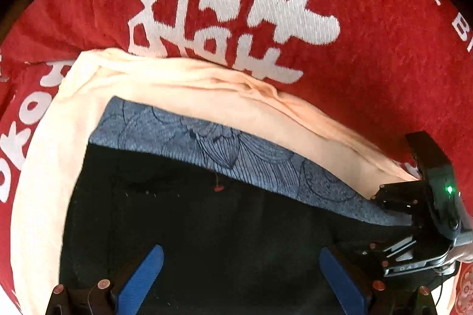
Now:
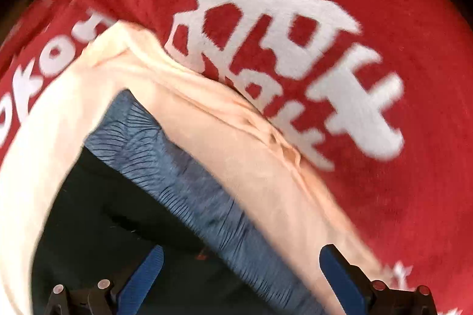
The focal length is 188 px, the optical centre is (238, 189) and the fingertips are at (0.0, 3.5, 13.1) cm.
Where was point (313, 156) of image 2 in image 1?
[281, 74]
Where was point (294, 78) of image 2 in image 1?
[234, 18]
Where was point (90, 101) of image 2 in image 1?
[80, 118]
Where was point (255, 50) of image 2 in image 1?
[197, 14]
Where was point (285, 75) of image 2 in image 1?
[226, 20]
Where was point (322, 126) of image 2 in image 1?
[273, 42]
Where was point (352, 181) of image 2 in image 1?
[323, 76]
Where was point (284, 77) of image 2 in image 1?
[226, 21]
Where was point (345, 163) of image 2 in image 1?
[308, 62]
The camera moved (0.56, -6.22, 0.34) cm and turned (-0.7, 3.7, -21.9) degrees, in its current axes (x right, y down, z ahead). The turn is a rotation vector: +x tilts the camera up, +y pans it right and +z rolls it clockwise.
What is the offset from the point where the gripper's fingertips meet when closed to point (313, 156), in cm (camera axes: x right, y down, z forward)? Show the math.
In image 1: (281, 74)
Lens distortion: too large to triangulate
Depth ≈ 16.5 cm
Right of the camera ≈ 7.0 cm
Down from the camera ≈ -3.1 cm
From the fingertips = (right, down, depth) − fingertips = (7.0, -3.1, 16.5) − (0.0, 3.5, 13.1) = (7.0, -6.6, 3.4) cm
Would the fingertips close on that exact spot? no
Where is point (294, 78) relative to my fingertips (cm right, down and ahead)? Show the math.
In image 1: (234, 18)
Lens distortion: too large to triangulate
Depth ≈ 11.3 cm
Right of the camera ≈ 4.0 cm
Down from the camera ≈ -7.9 cm
From the fingertips = (right, down, depth) − fingertips = (4.0, -7.9, 11.3) − (0.0, 3.5, 13.1) = (4.0, -11.4, -1.8) cm
Would the fingertips close on that exact spot? no
